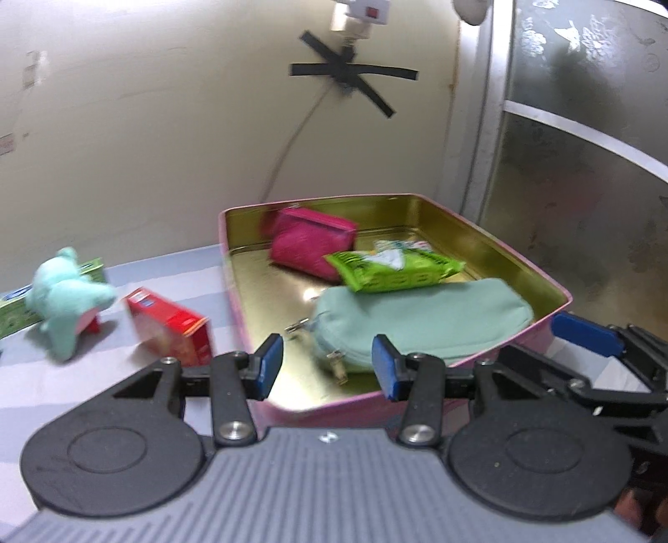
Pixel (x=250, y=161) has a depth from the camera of 38.6 cm.
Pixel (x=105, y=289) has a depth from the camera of 24.0 cm.
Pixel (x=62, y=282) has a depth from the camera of 21.0 cm.
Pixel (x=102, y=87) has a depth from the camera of 24.1 cm.
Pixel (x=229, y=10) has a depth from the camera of 26.3 cm.
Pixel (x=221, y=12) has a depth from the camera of 26.1 cm.
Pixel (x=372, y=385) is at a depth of 22.7 cm.
